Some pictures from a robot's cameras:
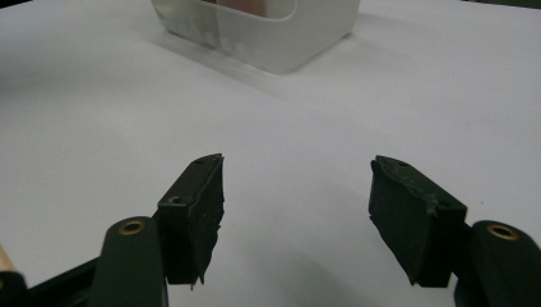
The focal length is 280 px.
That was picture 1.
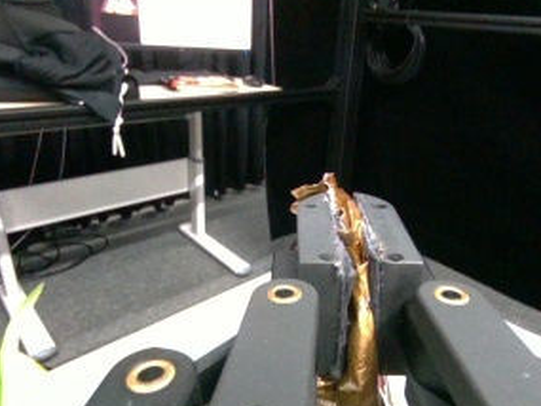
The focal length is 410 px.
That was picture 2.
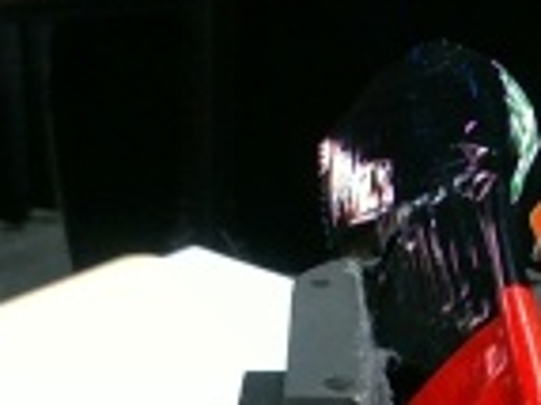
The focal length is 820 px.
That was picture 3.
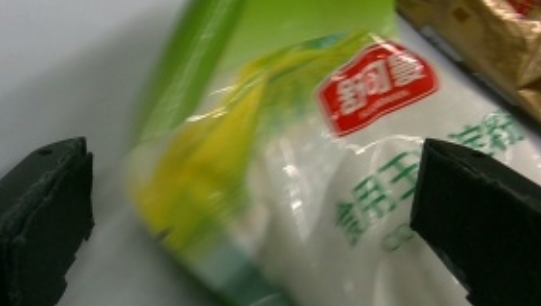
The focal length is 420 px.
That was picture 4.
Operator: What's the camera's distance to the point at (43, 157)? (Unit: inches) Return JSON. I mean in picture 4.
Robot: {"value_in": 3.0}
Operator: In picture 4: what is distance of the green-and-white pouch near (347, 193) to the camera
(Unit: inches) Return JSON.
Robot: {"value_in": 3.8}
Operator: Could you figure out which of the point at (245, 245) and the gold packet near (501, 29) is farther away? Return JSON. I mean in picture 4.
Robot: {"value": "gold packet near (501, 29)"}
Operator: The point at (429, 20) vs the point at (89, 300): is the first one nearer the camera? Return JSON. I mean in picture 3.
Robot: {"value": false}
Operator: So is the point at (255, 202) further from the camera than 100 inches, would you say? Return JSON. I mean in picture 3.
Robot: {"value": false}
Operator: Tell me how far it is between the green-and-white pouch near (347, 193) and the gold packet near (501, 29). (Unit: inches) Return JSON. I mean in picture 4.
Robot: {"value_in": 5.6}
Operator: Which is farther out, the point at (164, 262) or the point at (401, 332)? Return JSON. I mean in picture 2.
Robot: {"value": "point at (164, 262)"}
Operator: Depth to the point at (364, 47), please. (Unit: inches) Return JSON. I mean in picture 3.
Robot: {"value_in": 57.9}
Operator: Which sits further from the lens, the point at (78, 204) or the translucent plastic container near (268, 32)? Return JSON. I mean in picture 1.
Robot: {"value": "translucent plastic container near (268, 32)"}
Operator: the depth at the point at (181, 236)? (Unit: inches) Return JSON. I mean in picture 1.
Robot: {"value_in": 2.7}
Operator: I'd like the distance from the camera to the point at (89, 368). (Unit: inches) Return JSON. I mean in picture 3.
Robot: {"value_in": 17.8}
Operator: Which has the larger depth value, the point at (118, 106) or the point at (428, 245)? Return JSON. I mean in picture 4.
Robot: {"value": "point at (118, 106)"}
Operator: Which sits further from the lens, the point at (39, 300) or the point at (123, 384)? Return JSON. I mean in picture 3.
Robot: {"value": "point at (39, 300)"}
